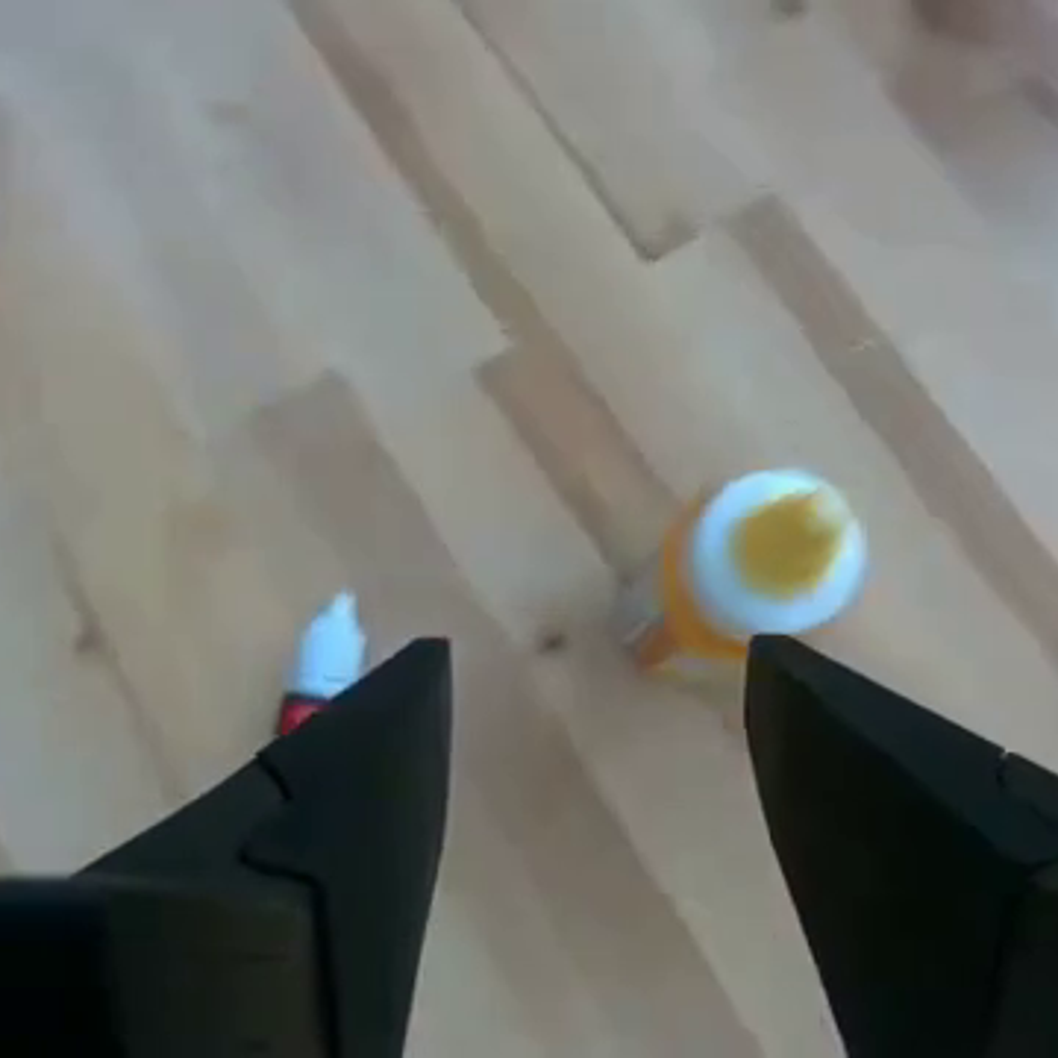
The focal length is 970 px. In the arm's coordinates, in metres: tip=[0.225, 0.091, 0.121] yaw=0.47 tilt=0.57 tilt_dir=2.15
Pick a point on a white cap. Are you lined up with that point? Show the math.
White cap: pixel (762, 565)
Spot straight below the gripper: (610, 714)
Gap right in the picture ≈ 0.022 m
Gap up in the picture ≈ 0.020 m
Picture right, in the arm's axes = (cos(yaw), sin(yaw)) = (cos(0.47), sin(0.47)) = (0.892, 0.453)
Picture up, in the arm's axes = (-sin(yaw), cos(yaw)) = (-0.453, 0.892)
Move = gap right × picture right + gap up × picture up = 0.022 × (0.892, 0.453) + 0.020 × (-0.453, 0.892) = (0.011, 0.028) m
Target = tip + move = (0.225, 0.091) + (0.011, 0.028) = (0.236, 0.119) m
Distance to move = √(0.011² + 0.028²) = 0.030 m
Lined up (within 0.02 m)? 0.030 ≥ 0.02, so no
